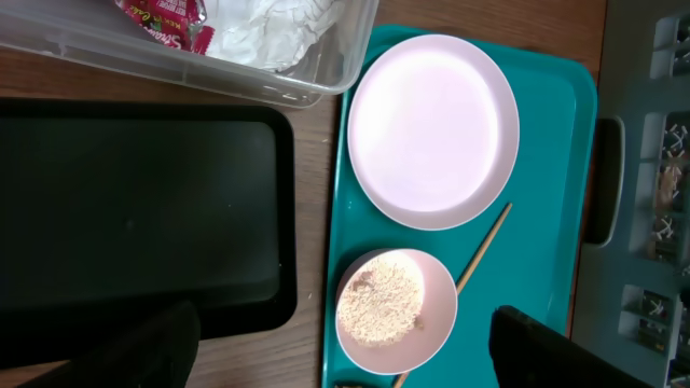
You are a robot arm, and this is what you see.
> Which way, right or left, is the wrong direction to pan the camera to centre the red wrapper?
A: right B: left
A: right
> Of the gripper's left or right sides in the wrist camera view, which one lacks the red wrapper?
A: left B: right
B: right
